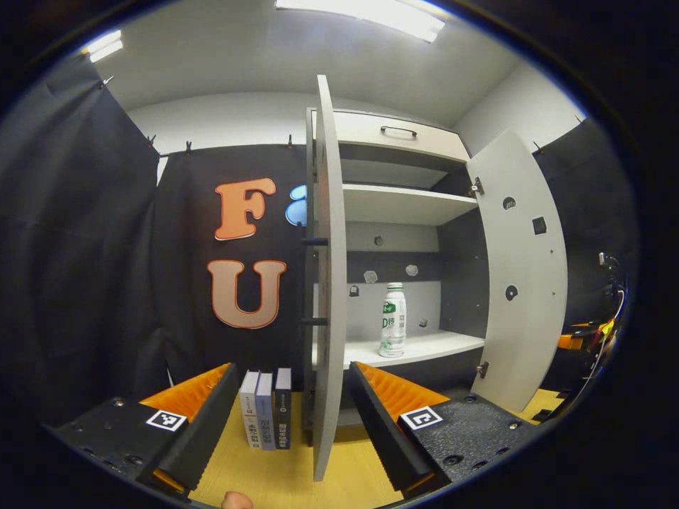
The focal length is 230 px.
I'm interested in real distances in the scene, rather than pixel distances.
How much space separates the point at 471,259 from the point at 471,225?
0.12 m

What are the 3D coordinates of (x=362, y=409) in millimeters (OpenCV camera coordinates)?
(19, 101, 102)

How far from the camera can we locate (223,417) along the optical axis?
0.08 m

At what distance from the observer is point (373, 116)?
1.929 feet

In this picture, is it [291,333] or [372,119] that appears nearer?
[372,119]

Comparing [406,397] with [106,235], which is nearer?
[406,397]

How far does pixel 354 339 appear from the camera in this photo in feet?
2.31

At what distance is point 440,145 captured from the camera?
23.71 inches

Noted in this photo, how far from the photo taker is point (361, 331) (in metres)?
0.73

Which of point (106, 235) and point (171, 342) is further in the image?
point (171, 342)

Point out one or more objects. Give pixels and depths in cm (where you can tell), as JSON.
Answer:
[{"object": "wooden table", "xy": [274, 474]}, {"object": "white bottle", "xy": [392, 319], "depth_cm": 49.3}]

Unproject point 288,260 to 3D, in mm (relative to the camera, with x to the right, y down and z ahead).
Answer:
(-191, 26, 840)

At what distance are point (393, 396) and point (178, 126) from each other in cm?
193.5

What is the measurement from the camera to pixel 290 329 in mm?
795

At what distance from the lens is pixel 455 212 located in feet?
2.20

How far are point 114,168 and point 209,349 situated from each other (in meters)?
0.85

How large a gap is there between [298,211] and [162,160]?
0.81 metres

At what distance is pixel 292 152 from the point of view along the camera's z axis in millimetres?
1001
